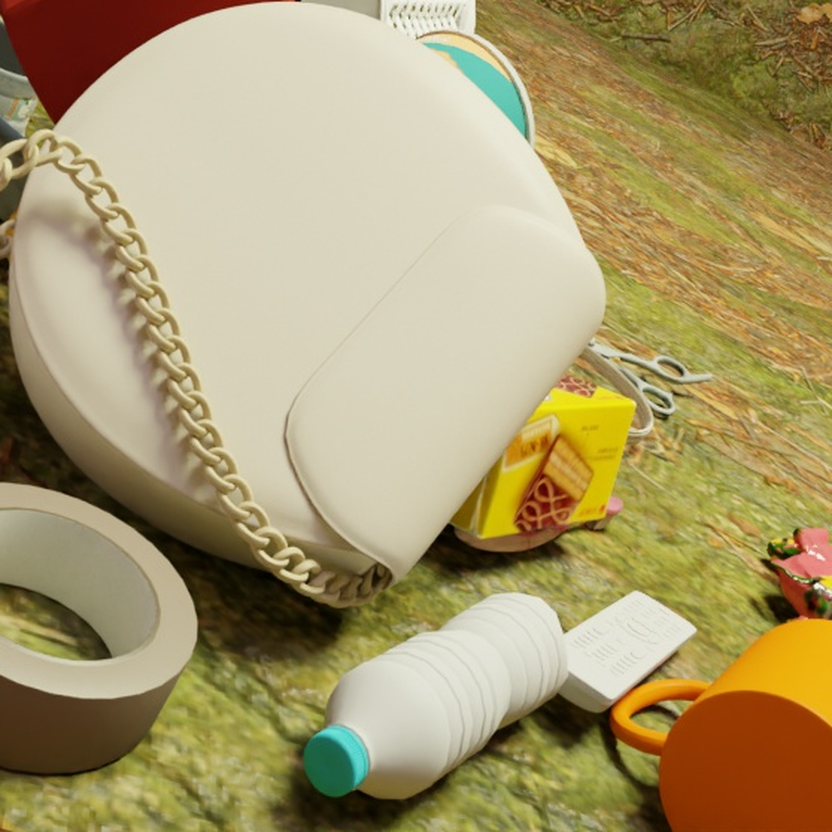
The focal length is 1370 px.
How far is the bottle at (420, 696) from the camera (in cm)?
46.9
